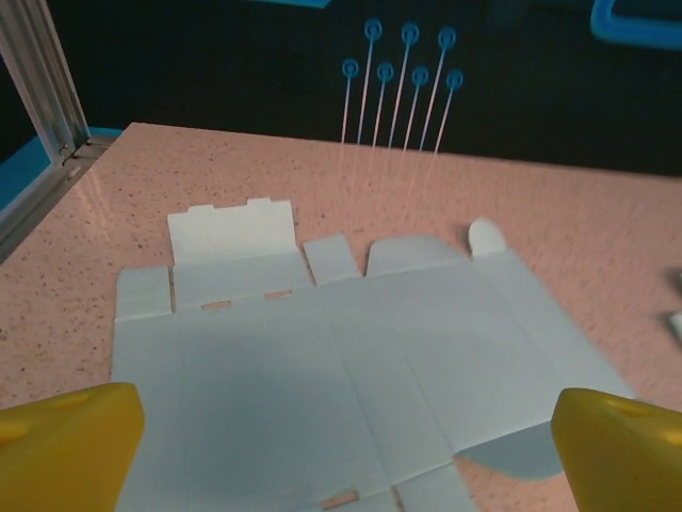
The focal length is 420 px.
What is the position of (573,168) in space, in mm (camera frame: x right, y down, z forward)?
(280, -105, 496)

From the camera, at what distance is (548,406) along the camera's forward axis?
26.1 centimetres

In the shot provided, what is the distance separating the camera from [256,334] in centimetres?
28.0

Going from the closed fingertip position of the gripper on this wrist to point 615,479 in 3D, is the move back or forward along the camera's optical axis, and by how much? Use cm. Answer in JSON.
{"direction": "back", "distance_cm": 2.0}

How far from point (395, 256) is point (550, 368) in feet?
0.457

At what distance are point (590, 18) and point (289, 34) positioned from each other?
0.291m

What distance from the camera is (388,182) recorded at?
0.434m

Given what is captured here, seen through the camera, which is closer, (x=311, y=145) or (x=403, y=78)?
(x=403, y=78)

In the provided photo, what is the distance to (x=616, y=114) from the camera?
1.481 ft

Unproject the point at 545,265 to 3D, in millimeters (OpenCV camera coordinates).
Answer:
(179, 8, 363)

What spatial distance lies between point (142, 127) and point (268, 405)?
1.231 feet

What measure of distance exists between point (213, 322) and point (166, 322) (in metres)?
0.031

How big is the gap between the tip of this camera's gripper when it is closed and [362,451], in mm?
157

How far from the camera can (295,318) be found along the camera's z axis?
0.960 feet

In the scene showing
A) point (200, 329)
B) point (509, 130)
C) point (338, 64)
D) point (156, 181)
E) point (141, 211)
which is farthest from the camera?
point (509, 130)

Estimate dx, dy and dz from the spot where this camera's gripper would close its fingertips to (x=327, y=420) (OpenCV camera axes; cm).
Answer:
(-0.9, 6.2, 14.8)

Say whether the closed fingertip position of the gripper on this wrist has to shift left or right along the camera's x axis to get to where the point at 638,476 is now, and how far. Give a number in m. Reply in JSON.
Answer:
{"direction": "right", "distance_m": 0.048}

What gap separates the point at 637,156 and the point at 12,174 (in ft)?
2.235

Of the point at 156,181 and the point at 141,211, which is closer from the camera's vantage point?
the point at 141,211

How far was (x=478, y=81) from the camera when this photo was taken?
0.435 meters

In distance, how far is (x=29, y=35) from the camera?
401 millimetres

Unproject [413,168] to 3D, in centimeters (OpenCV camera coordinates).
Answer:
(8.1, -9.7, 46.1)

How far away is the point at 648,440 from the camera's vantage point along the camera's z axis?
66 mm

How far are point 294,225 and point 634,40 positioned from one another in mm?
379

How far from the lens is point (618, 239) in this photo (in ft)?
1.314

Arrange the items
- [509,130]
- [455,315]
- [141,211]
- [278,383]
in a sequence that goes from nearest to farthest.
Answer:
[278,383] → [455,315] → [141,211] → [509,130]

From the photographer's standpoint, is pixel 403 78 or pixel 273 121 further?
pixel 273 121
